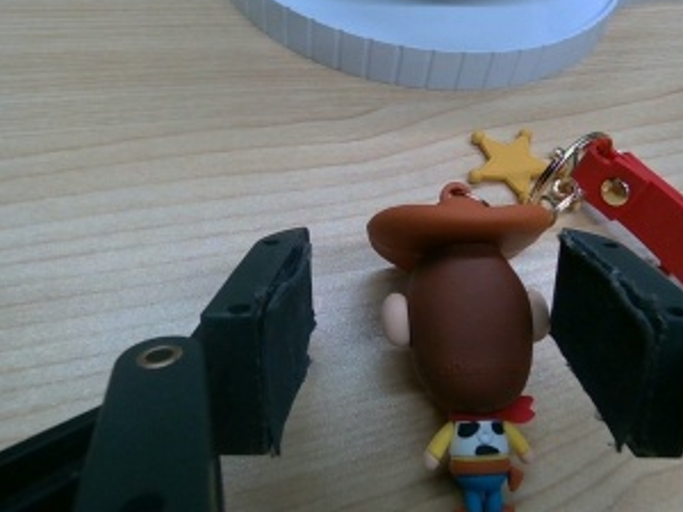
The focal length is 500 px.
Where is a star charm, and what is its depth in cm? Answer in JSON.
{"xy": [513, 167], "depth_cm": 15.2}
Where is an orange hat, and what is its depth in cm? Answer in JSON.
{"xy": [413, 228], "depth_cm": 10.1}
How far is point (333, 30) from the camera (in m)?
0.161
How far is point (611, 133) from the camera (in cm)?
16.8
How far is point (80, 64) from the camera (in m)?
0.157
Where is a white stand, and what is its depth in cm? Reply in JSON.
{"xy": [488, 32], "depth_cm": 16.9}
